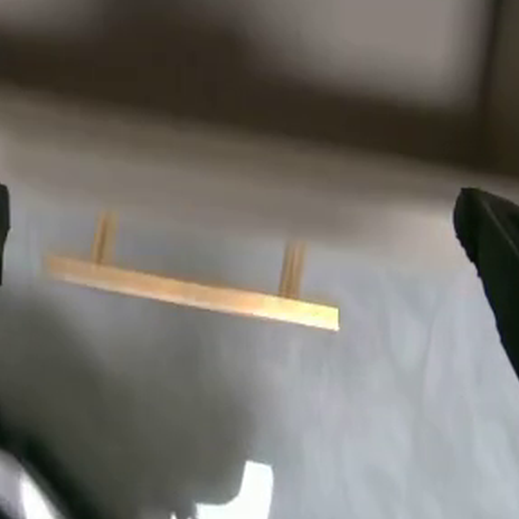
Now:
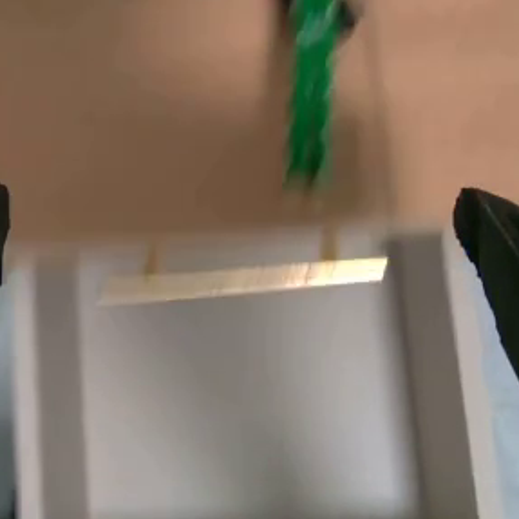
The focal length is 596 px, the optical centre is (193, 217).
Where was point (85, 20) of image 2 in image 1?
out of view
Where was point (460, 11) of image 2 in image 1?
out of view
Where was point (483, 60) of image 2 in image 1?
out of view
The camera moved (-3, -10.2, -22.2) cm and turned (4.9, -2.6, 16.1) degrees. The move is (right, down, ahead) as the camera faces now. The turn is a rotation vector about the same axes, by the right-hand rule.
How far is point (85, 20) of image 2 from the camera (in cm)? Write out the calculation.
In image 1: out of view, so can't triangulate
Estimated depth ≈ 20.4 cm
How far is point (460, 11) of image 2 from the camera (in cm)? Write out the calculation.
In image 1: out of view, so can't triangulate
Estimated depth ≈ 19.6 cm
